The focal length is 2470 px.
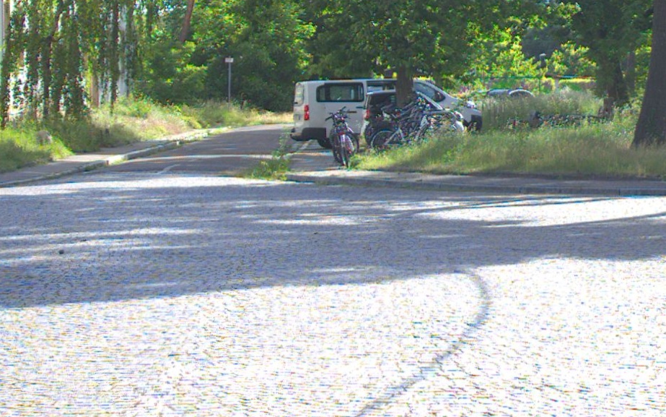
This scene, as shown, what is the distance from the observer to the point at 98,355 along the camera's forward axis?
14.3m

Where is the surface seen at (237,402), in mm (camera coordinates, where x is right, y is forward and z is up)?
(-460, 11994, -928)

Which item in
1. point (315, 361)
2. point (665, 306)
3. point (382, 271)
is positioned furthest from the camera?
point (382, 271)

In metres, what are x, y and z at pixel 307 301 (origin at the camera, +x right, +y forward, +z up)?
(-0.18, 17.52, -0.65)

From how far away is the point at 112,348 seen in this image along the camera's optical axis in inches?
580

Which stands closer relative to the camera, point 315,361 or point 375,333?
point 315,361

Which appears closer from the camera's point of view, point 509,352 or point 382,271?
point 509,352

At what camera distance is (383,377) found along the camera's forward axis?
13.1 metres

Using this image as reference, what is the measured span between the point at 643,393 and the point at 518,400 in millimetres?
783

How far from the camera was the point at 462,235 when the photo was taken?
993 inches

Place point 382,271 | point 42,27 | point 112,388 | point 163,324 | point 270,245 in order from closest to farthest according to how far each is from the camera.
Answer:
point 112,388
point 163,324
point 382,271
point 270,245
point 42,27

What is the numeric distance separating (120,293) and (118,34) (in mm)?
50256

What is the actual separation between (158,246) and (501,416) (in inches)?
478

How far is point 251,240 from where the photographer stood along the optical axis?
24.4 m

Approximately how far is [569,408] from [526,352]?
2.22m

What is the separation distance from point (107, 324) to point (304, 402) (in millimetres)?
4428

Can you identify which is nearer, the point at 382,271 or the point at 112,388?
the point at 112,388

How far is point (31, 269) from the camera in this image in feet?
69.8

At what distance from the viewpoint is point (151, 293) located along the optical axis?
1836 cm

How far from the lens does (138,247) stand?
23.6m

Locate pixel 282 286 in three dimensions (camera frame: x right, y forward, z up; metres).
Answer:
(-0.38, 18.83, -0.59)

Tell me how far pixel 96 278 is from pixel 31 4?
5689 cm

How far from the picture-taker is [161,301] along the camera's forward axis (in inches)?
697
